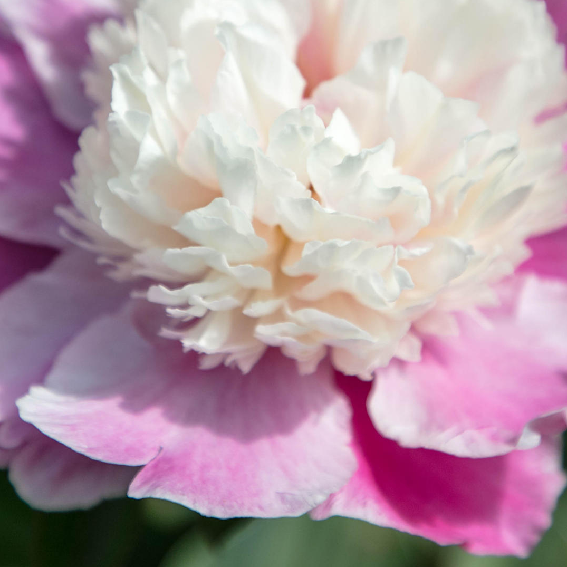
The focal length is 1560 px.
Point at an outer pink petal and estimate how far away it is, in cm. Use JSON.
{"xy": [196, 422], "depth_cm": 23.7}
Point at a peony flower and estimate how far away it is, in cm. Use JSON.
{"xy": [310, 204], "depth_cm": 23.4}
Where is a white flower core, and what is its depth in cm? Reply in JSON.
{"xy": [320, 137], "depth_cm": 23.9}
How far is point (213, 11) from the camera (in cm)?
24.5
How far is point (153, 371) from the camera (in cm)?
24.5
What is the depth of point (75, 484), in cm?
23.9
